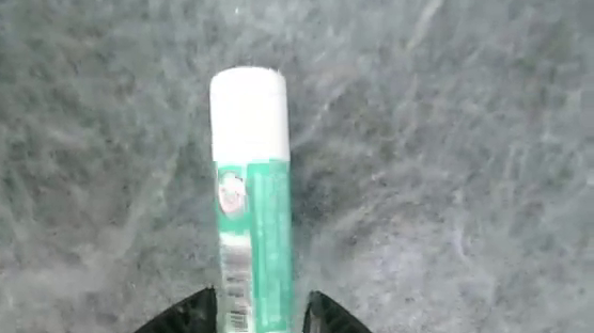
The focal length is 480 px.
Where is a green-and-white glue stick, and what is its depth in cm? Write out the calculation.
Location: (252, 209)
Edges: (218, 233), (290, 230)
Apparent span = √((290 − 218)² + (233 − 230)²) = 72 px
Physical span ≈ 1.9 cm
Distance from the camera = focal length × physical span / apparent span = 480 × 1.9 / 72 = 12.7 cm
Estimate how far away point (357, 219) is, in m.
0.147
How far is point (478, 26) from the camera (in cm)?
12.0
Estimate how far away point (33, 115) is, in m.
0.133
